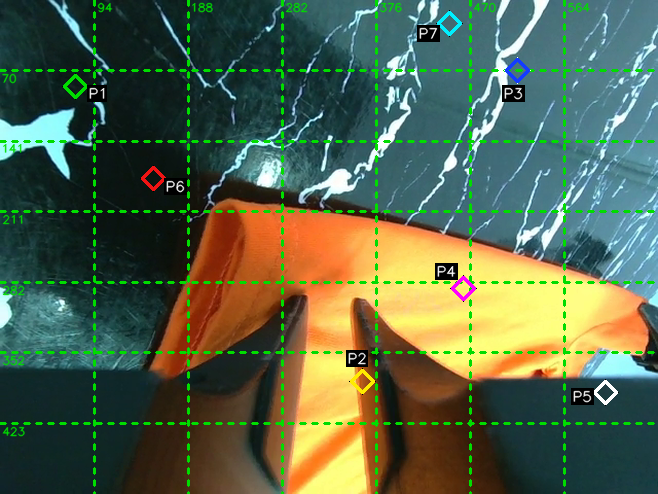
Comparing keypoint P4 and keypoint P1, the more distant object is keypoint P4.
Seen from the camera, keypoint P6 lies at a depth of 98 millimeters.
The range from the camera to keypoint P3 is 159 millimeters.
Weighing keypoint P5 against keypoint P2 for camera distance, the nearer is keypoint P5.
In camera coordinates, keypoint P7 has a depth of 127 millimeters.
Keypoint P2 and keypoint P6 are 80 millimeters apart.
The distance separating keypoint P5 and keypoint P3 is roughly 160 millimeters.
